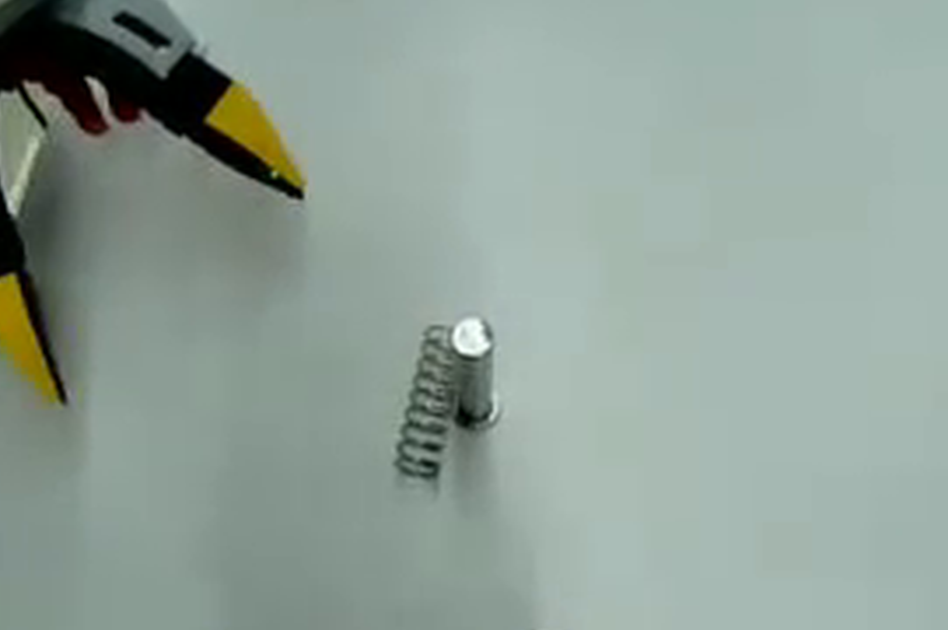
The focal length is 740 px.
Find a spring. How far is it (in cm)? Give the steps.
Pixel: (428, 421)
Opposite edges: (413, 477), (447, 341)
Size in the image = sqrt((447 - 413)^2 + (477 - 341)^2) = 140 px
Physical size ≈ 5.0 cm
Distance from the camera = focal length * physical size / size in the image = 740 * 5.0 / 140 = 26.4 cm
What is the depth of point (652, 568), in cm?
23.5
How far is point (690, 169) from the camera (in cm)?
31.1
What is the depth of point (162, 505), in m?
0.231
